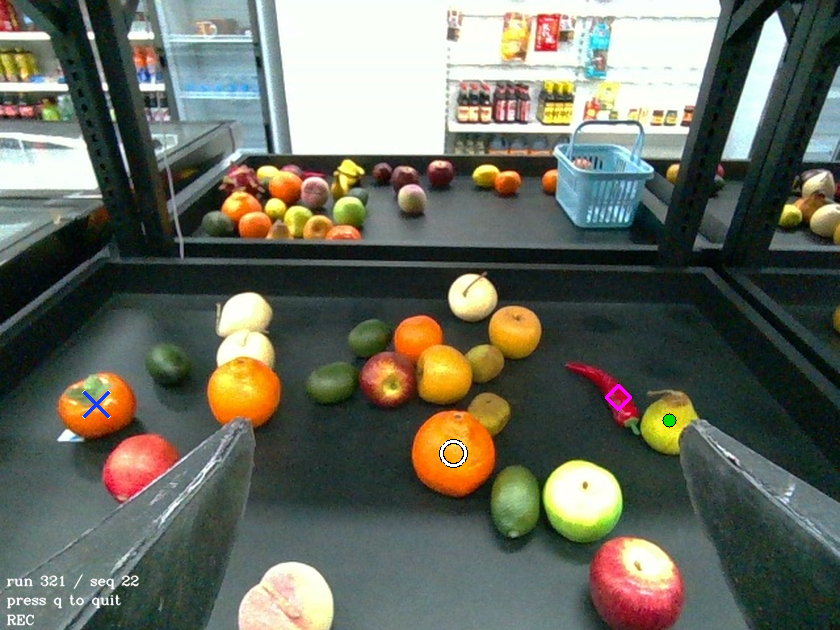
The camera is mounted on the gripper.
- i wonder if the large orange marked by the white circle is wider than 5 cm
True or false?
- True.
